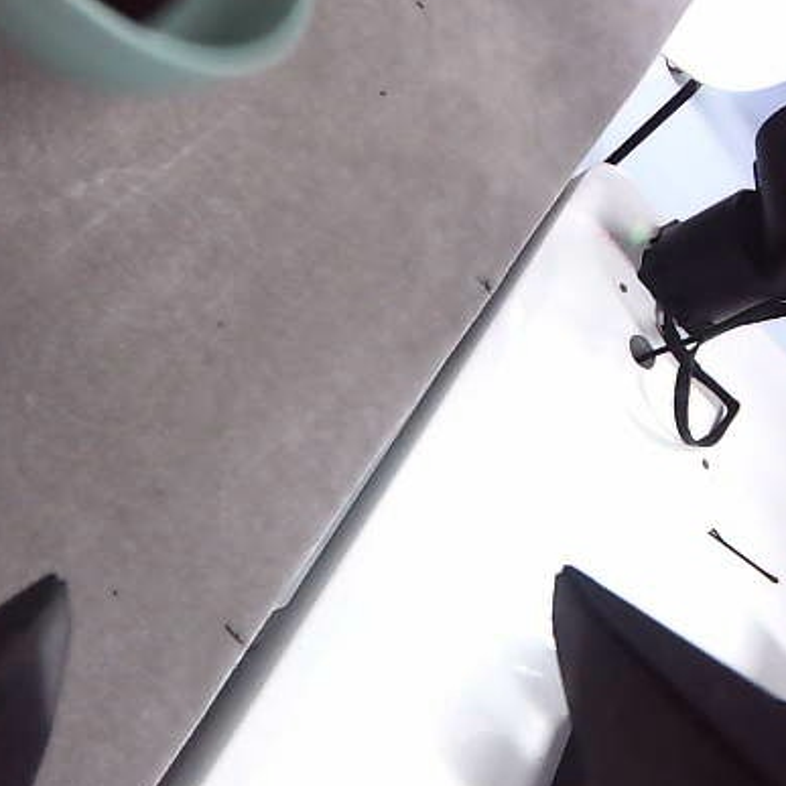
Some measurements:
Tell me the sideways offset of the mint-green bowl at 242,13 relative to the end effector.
Left: 25 millimeters.

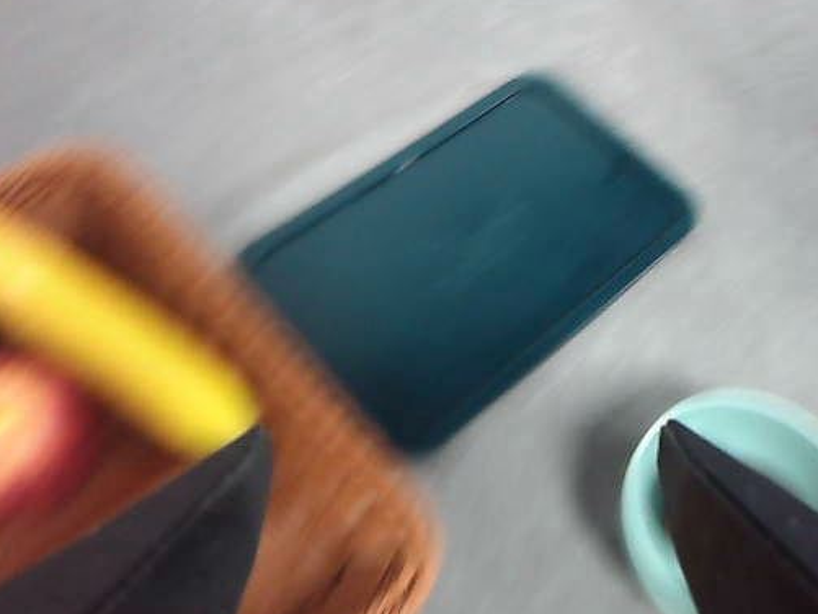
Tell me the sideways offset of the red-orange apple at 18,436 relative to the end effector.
Left: 185 millimeters.

